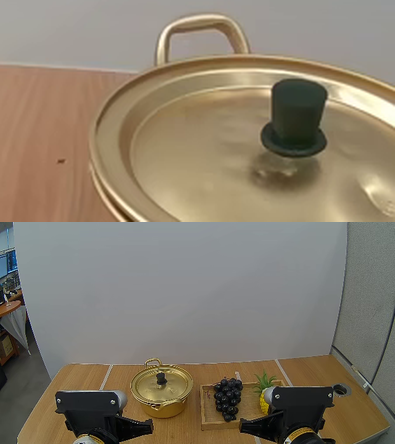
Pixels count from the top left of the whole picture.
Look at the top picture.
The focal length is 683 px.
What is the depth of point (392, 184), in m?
0.273
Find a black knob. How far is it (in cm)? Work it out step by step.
Position in the image: (296, 119)
Edge pixels: (292, 158), (295, 79)
Size in pixels = √((295 − 292)² + (158 − 79)²) = 79 px
Real size ≈ 3.3 cm
Depth = focal length × real size ÷ size in pixels = 683 × 3.3 ÷ 79 = 28.5 cm
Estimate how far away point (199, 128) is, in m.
0.301
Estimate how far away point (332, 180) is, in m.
0.268
